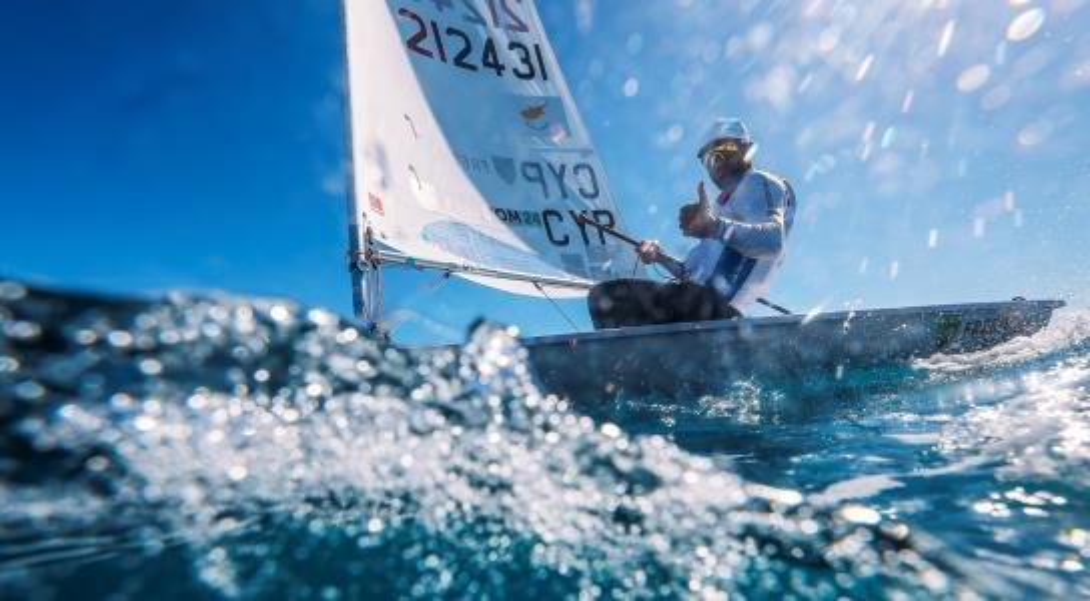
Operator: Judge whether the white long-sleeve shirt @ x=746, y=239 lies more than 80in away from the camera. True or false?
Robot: true
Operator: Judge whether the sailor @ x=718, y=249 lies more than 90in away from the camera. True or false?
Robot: true
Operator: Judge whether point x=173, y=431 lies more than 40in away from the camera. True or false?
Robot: true
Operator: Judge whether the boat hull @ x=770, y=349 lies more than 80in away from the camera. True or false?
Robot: true
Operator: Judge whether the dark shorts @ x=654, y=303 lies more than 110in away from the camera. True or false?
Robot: true
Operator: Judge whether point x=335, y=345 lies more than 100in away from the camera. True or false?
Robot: false
